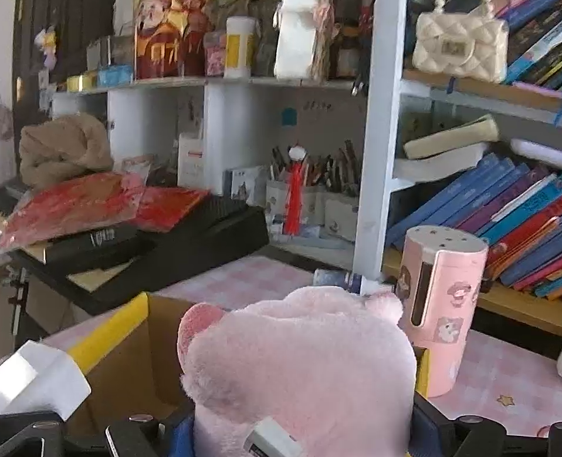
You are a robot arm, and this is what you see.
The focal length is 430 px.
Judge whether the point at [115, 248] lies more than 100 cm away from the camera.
No
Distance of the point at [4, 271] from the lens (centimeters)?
228.2 cm
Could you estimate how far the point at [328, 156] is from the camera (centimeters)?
95.6 cm
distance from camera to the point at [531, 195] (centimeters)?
54.0 cm
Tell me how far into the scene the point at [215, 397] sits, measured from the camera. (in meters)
0.093 m
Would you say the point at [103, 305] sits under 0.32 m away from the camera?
No
